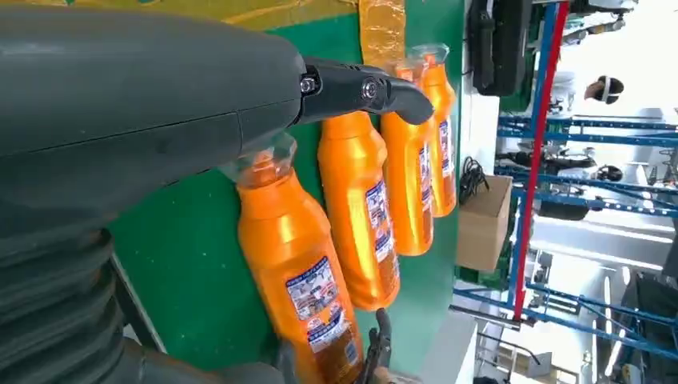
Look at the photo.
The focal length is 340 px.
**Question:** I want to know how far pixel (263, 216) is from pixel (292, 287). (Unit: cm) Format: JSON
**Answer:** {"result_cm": 7}

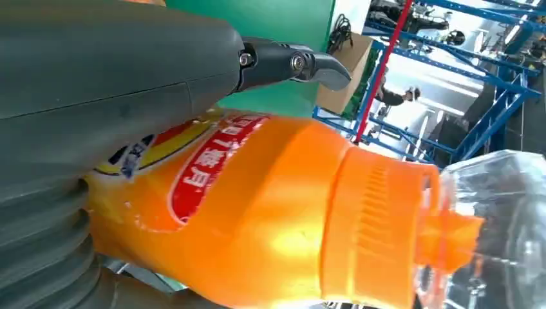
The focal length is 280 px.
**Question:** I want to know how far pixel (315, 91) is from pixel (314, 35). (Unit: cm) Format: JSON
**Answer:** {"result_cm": 28}

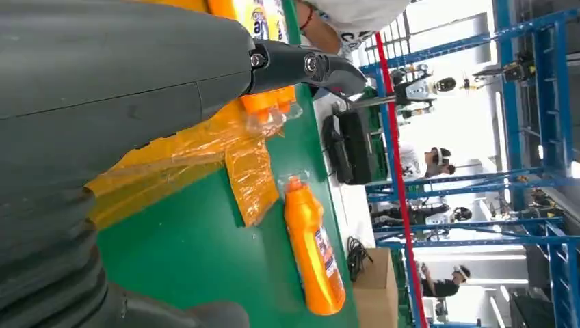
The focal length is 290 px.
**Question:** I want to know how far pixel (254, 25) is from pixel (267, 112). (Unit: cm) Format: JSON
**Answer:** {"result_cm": 12}

